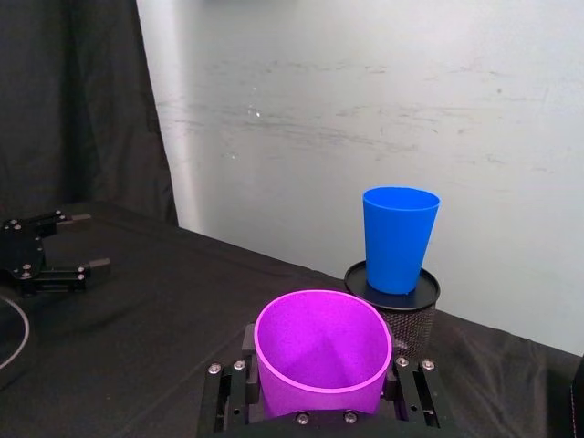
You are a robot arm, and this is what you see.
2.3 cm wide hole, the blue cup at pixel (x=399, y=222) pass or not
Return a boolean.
false
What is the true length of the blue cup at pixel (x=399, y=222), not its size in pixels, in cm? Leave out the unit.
9.5
